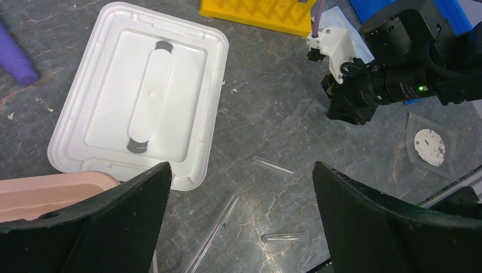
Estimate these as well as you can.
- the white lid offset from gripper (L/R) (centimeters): left by 16
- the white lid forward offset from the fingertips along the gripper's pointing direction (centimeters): 22
